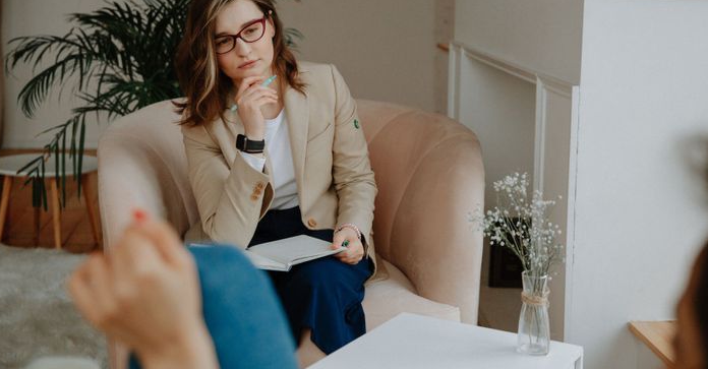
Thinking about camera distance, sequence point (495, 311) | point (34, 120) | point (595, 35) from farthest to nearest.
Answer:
point (34, 120) → point (495, 311) → point (595, 35)

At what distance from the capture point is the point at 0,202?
420cm

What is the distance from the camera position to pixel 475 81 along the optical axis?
3.52m

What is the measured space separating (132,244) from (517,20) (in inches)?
89.9

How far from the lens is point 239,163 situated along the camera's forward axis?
2247 millimetres

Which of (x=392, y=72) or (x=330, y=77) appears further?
(x=392, y=72)

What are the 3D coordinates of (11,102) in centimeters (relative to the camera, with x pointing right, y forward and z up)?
(-229, 636, 55)

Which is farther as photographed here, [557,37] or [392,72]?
[392,72]

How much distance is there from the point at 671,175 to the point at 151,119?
4.60 feet

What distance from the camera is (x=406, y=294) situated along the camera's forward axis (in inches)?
89.9

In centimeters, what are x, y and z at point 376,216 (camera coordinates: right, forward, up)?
(6, 266, -9)

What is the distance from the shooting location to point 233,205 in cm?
225

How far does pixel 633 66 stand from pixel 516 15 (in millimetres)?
643

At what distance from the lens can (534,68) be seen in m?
2.64

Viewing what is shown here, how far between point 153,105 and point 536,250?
1379mm

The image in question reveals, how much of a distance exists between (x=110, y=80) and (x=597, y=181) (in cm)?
183

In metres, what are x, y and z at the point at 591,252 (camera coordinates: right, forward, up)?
(0.59, 2.35, -0.17)

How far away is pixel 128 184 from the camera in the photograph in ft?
7.65

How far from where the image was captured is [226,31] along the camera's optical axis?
7.65 ft

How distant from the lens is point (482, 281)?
356cm

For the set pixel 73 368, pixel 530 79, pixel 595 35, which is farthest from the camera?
pixel 530 79

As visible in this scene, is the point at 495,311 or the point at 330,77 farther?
the point at 495,311

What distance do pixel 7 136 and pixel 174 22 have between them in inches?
135
